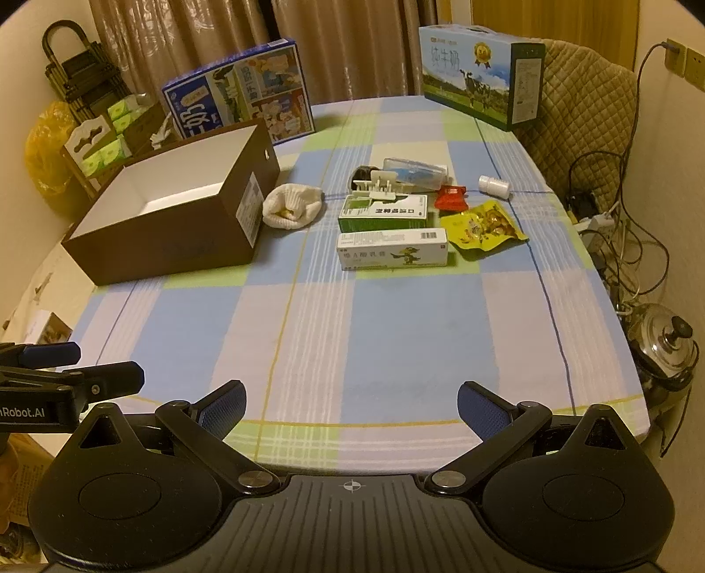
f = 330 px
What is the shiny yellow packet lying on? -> The checked tablecloth
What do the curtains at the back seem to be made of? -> Shiny fabric
I'd like the distance from the camera to the small white bottle seen at column 495, row 185. (in inches) -> 17.3 inches.
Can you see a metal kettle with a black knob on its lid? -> Yes, there is a metal kettle on the right.
Is the white carton seen at column 392, row 249 less than 30 inches out from the lens? (Y/N) -> Y.
Estimate depth: the spot at column 291, row 436. (in inches) -> 11.2 inches.
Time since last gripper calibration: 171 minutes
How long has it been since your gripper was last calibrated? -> It has been 171 minutes since my gripper was last calibrated.
Which is at a greater distance from the camera, the red sachet seen at column 450, row 196 or the spot at column 443, row 299? -> The red sachet seen at column 450, row 196.
